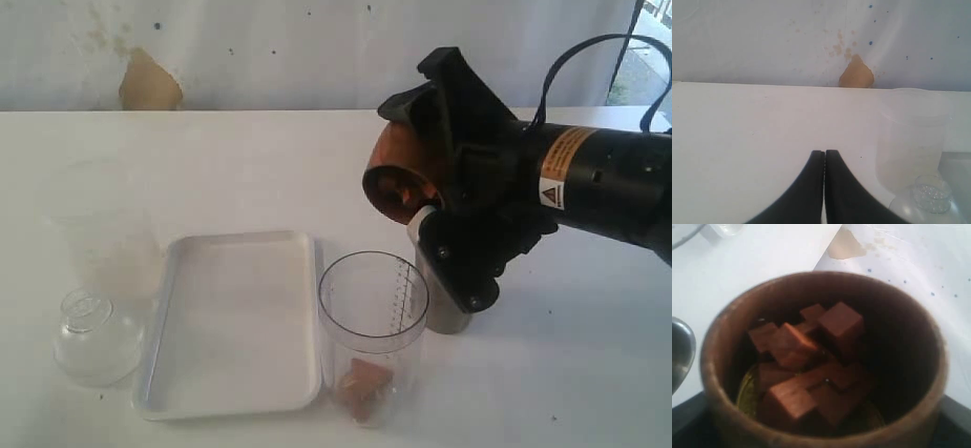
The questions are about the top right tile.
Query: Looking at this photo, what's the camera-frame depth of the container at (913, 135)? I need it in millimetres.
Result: roughly 294 millimetres
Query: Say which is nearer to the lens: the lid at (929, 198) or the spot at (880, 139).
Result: the lid at (929, 198)
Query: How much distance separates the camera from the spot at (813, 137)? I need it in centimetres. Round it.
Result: roughly 49 centimetres
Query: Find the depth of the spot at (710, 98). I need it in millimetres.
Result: roughly 663 millimetres
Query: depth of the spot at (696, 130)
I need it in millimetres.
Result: roughly 517 millimetres
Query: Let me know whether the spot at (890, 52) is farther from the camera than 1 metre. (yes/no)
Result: no
